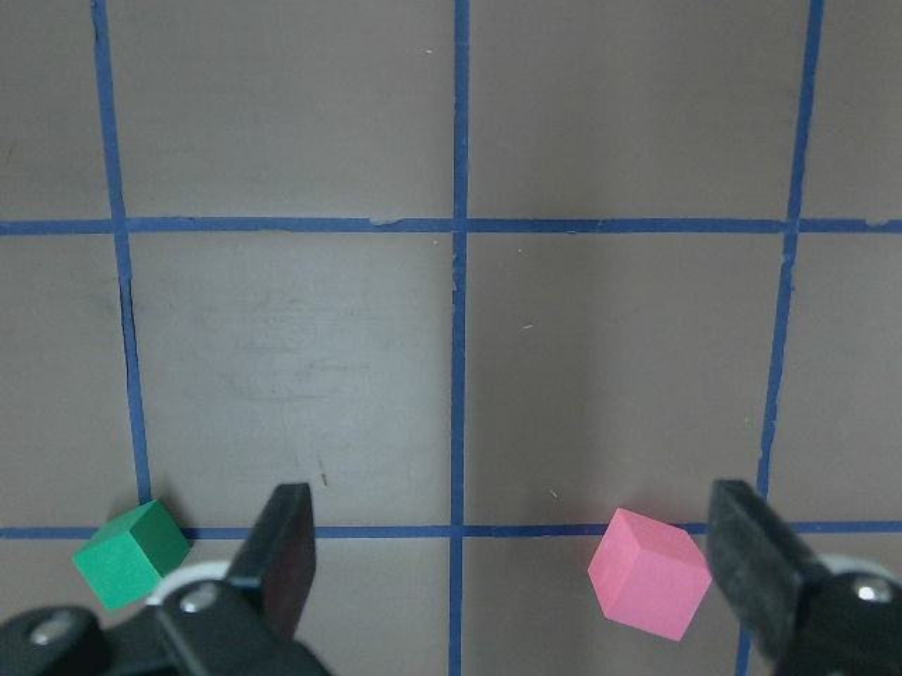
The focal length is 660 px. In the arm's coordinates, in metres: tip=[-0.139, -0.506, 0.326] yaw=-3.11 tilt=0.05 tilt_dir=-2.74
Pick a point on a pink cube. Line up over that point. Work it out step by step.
Pink cube: at (650, 576)
Where the gripper would land: (468, 304)
Offset right in the image ~ 0.121 m
Offset up in the image ~ -0.183 m
Image right, in the arm's axes = (cos(yaw), sin(yaw)) = (cos(-3.11), sin(-3.11)) = (-1.000, -0.032)
Image up, in the arm's axes = (-sin(yaw), cos(yaw)) = (0.032, -1.000)
Move = offset right * image right + offset up * image up = 0.121 * (-1.000, -0.032) + (-0.183) * (0.032, -1.000) = (-0.127, 0.179) m
Target = tip + move = (-0.139, -0.506) + (-0.127, 0.179) = (-0.266, -0.327) m
Length of the move = sqrt((-0.127)**2 + 0.179**2) = 0.219 m
Lined up before moving (within 0.02 m)? 0.219 >= 0.02, so no
